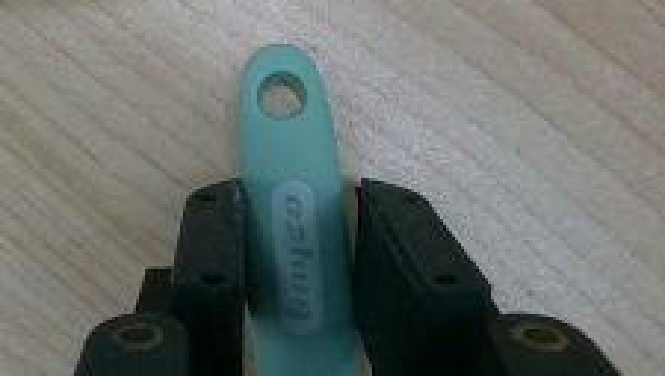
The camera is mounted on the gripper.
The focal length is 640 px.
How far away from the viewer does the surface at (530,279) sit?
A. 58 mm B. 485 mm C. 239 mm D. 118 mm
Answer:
D.
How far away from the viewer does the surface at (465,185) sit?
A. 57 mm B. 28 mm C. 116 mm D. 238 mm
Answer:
C.
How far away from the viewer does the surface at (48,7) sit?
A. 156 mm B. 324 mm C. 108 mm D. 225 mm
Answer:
C.
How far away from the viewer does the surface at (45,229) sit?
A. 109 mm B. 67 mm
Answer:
A.
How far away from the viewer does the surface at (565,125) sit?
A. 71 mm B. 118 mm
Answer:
B.
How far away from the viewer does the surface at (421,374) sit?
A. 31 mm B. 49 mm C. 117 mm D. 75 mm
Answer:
D.
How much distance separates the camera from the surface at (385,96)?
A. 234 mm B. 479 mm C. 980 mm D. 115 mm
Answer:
D.
